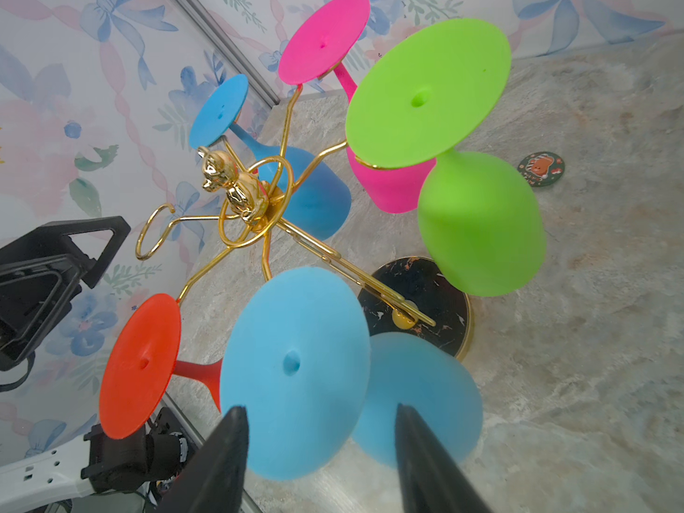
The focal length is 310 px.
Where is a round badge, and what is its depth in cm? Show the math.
Position in the image: (542, 166)
Endpoints: (531, 154), (554, 181)
Size in the image = √((554 - 531)² + (181 - 154)²) = 35 px
True size ≈ 4.5 cm
Distance = focal length × true size / size in the image = 310 × 4.5 / 35 = 39.9 cm
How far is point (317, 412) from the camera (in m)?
0.111
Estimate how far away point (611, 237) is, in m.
0.337
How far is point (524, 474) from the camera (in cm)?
30.0
